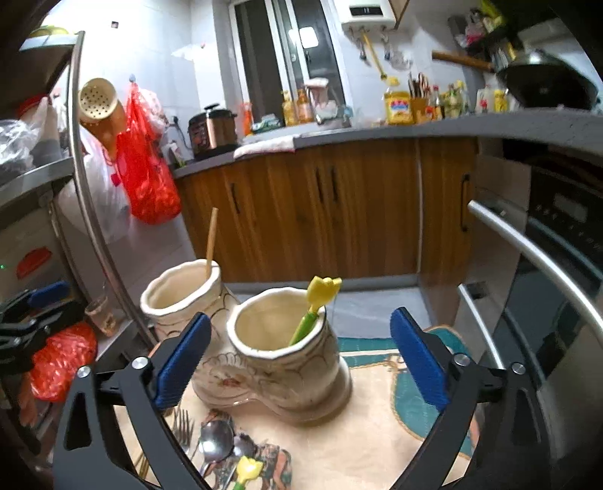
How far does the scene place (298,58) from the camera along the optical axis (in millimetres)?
1262

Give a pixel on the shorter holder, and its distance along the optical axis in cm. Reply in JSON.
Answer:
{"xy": [286, 369], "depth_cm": 15.3}

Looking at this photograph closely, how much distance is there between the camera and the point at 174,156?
1.02 m

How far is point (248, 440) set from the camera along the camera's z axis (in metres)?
0.17

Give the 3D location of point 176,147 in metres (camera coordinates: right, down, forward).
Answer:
(-0.682, -0.555, 1.039)

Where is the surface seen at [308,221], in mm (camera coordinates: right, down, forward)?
(31, -127, 1048)

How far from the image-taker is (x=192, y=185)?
1067 mm

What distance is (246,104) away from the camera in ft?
4.71

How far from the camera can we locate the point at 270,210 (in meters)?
1.06

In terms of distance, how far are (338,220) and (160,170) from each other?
0.83 metres

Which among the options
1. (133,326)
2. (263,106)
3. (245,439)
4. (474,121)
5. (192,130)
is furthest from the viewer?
(263,106)

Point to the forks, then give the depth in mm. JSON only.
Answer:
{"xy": [183, 426], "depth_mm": 186}

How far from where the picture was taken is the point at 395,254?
3.426 feet

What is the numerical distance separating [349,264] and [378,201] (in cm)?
33.8

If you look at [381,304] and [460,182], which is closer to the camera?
[460,182]

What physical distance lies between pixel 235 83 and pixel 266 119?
0.43 meters

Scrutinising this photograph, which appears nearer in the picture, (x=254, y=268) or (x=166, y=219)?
(x=166, y=219)

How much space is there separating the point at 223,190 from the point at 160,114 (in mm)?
508

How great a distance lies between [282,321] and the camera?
0.706 ft

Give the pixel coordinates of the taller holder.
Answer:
(181,298)
